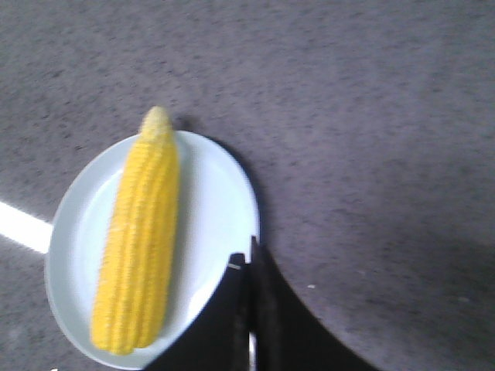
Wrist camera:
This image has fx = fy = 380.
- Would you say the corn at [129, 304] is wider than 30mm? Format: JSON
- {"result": true}
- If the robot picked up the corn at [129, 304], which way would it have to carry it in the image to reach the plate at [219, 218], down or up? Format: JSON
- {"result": "up"}
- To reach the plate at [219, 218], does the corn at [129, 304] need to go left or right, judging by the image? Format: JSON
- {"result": "right"}
